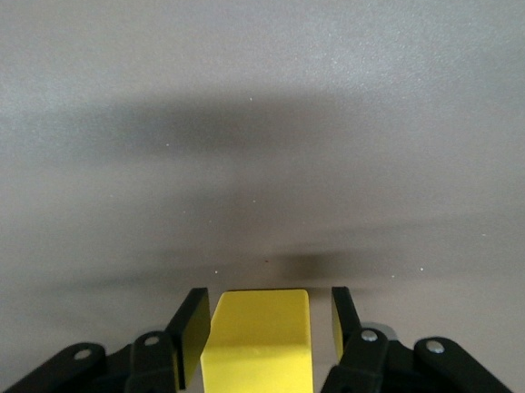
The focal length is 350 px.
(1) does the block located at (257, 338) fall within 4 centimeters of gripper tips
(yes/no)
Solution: yes
